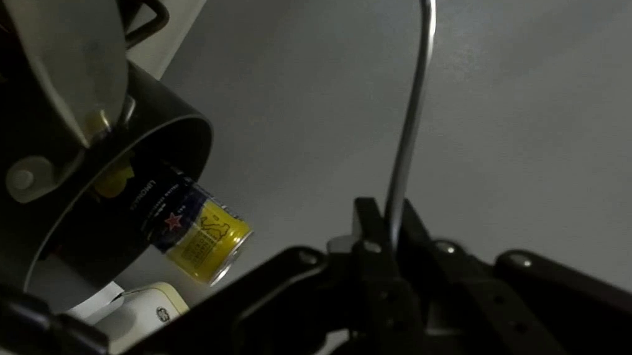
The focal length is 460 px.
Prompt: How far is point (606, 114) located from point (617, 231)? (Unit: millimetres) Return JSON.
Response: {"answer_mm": 100}

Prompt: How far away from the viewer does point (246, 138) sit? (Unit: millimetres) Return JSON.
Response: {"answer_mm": 458}

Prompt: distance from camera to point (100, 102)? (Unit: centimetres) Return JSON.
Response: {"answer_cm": 14.8}

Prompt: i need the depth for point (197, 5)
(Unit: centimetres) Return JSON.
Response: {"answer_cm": 41.3}

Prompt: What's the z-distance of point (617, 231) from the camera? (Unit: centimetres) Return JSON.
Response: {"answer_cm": 39.9}

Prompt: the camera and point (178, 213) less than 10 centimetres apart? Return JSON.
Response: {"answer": false}

